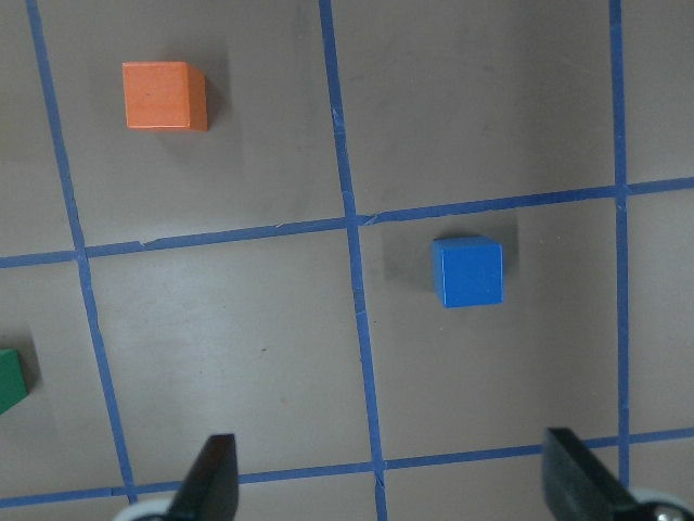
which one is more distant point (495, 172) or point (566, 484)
Point (495, 172)
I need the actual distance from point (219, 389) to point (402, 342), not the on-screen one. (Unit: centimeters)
Roughly 17.8 cm
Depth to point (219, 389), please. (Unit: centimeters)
Roughly 47.3 cm
